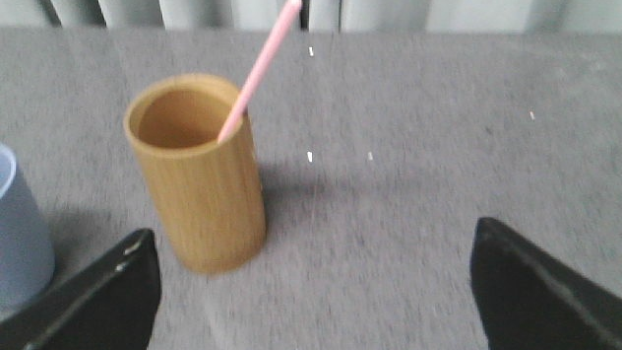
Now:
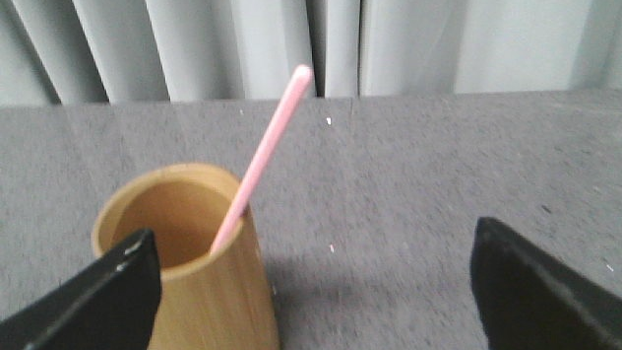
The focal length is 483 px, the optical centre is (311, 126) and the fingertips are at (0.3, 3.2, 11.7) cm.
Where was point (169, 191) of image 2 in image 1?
[181, 98]
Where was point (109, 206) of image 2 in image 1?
[134, 106]
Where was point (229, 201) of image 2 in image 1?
[231, 106]
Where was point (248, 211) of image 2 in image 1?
[247, 113]
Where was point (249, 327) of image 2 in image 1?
[245, 203]
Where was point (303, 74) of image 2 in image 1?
[295, 1]
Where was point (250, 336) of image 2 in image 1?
[245, 210]
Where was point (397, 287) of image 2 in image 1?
[361, 186]
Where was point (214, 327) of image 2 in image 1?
[218, 198]
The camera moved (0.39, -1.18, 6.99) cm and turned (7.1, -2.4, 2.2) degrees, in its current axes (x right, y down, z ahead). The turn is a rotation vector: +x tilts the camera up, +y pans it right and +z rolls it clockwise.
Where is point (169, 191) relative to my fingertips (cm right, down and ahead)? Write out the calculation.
Same point in image 1: (181, 98)
Lens distortion: small
With the camera's turn undone = (181, 98) rotated by (-7.1, 2.4, -2.2) degrees = (203, 162)
Parallax in x = 203 − 169 = 34 px
Pixels from centre = 203 − 311 = -108 px
Depth = (focal length × move right − pixels from centre × move ahead) ÷ parallax = (483 × 0.39 − (-108) × 6.99) ÷ 34 = (188.37 − (-754.92)) ÷ 34 = 943.29 ÷ 34 = 27.7 cm
Right of the camera = (x − centre x) × depth ÷ focal length = (169 − 311) × 27.7 ÷ 483 = -8.1 cm
Down from the camera = (y − centre y) × depth ÷ focal length = (191 − 126) × 27.7 ÷ 483 = 3.7 cm
Offset = (right, down, depth) − fingertips = (-8.1, 3.7, 27.7) − (0.3, 3.2, 11.7) = (-8.4, 0.5, 16.0) cm
Would closing now pinch that exact spot? no
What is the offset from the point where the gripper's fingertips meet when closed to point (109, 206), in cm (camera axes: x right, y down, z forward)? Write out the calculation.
Same point in image 1: (134, 106)
Lens distortion: small
With the camera's turn undone = (134, 106) rotated by (-7.1, 2.4, -2.2) degrees = (157, 172)
Parallax in x = 157 − 109 = 48 px
Pixels from centre = 157 − 311 = -154 px
Depth = (focal length × move right − pixels from centre × move ahead) ÷ parallax = (483 × 0.39 − (-154) × 6.99) ÷ 48 = (188.37 − (-1076.46)) ÷ 48 = 1264.83 ÷ 48 = 26.4 cm
Right of the camera = (x − centre x) × depth ÷ focal length = (109 − 311) × 26.4 ÷ 483 = -11.0 cm
Down from the camera = (y − centre y) × depth ÷ focal length = (206 − 126) × 26.4 ÷ 483 = 4.4 cm
Offset = (right, down, depth) − fingertips = (-11.0, 4.4, 26.4) − (0.3, 3.2, 11.7) = (-11.3, 1.2, 14.7) cm
Would closing now pinch that exact spot? no
